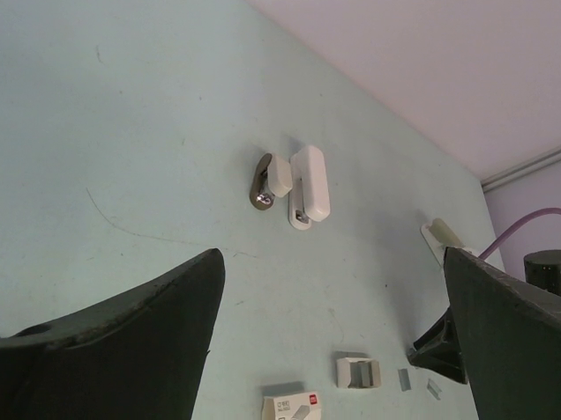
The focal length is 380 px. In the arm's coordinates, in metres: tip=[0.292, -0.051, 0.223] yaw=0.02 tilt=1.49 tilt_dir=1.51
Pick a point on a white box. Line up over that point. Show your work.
White box: at (295, 402)
Where the gripper would land: (130, 349)
Gap right in the image: about 0.146 m
Gap up in the image: about -0.026 m
Image right, in the arm's axes = (cos(yaw), sin(yaw)) = (cos(0.02), sin(0.02)) = (1.000, 0.020)
Image up, in the arm's axes = (-sin(yaw), cos(yaw)) = (-0.020, 1.000)
Move = gap right * image right + gap up * image up = 0.146 * (1.000, 0.020) + (-0.026) * (-0.020, 1.000) = (0.147, -0.023) m
Target = tip + move = (0.292, -0.051) + (0.147, -0.023) = (0.439, -0.074) m
Length of the move = sqrt(0.147^2 + (-0.023)^2) = 0.149 m
Lined up already (within 0.02 m)? 0.149 >= 0.02, so no
